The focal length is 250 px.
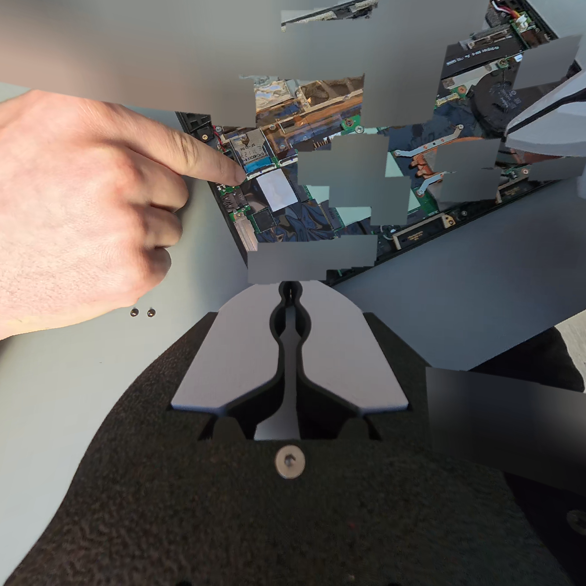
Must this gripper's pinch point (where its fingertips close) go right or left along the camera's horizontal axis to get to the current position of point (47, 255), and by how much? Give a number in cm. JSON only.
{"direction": "left", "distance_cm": 9.5}

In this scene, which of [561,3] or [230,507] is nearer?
[230,507]

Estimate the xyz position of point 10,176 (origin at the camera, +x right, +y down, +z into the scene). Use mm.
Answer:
(-100, -41, 87)

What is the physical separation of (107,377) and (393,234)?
0.714ft

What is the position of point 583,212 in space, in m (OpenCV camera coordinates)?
(0.239, -0.066, 0.202)

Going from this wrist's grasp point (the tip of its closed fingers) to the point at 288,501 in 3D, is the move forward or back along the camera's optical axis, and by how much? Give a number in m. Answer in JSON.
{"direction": "back", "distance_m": 0.100}

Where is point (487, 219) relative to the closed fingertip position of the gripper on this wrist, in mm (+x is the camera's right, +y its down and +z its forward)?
(155, -48, 52)

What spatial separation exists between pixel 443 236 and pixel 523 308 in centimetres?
8.0

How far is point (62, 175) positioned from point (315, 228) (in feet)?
0.43

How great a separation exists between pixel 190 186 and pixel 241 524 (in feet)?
0.65

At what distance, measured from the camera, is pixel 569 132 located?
0.12 m

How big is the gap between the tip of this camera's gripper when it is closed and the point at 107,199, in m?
0.09

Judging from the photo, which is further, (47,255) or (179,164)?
(179,164)

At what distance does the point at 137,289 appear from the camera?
4.63 inches

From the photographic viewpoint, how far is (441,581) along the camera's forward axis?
0.118 ft

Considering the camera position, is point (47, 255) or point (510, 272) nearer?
point (47, 255)

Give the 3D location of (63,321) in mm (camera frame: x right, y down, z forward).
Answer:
(-110, 14, 118)

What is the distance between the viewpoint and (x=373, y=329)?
0.287 ft

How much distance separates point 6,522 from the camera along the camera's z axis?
145 mm

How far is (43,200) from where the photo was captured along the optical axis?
0.09 meters

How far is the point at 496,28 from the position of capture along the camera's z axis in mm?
216

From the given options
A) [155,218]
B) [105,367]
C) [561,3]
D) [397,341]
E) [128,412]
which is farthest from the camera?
[561,3]

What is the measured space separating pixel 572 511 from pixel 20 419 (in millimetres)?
364

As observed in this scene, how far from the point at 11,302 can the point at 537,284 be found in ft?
1.03

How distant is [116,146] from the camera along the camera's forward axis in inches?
4.04

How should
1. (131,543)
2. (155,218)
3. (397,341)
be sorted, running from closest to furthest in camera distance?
(131,543) < (397,341) < (155,218)

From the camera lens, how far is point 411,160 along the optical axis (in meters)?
0.19
